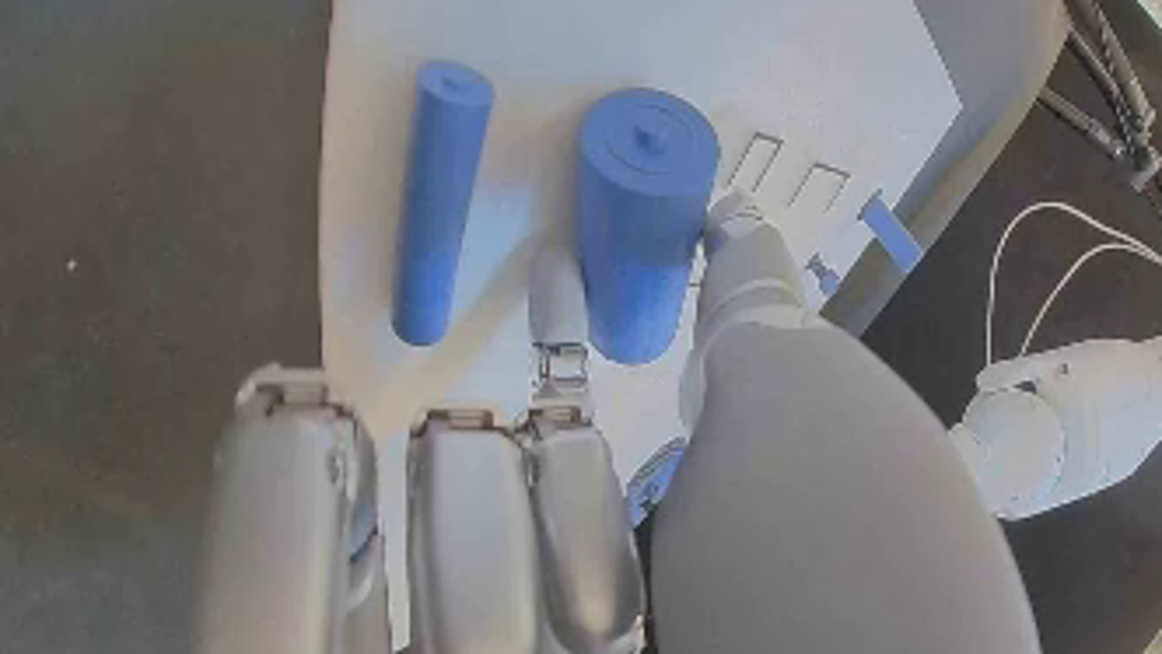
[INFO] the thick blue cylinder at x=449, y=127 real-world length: 5 cm
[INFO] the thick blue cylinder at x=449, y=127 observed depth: 7 cm
